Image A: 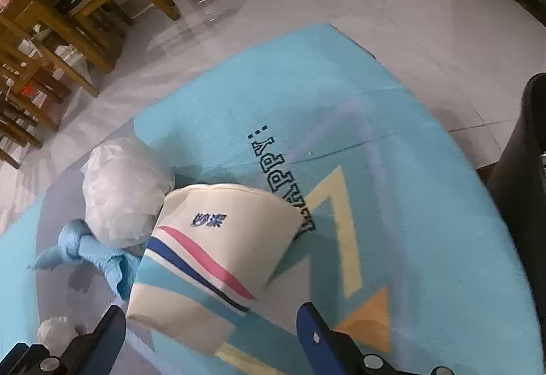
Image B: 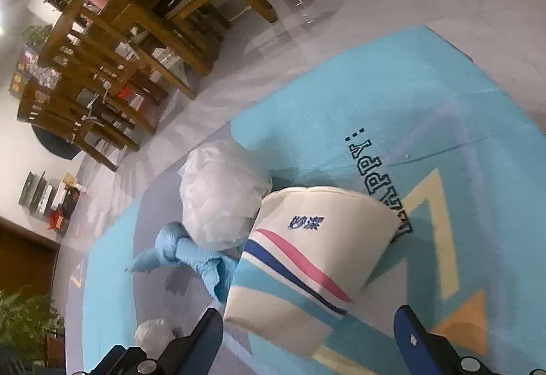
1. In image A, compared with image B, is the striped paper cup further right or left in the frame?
Left
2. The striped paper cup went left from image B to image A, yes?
Yes
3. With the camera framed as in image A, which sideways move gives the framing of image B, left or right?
Left
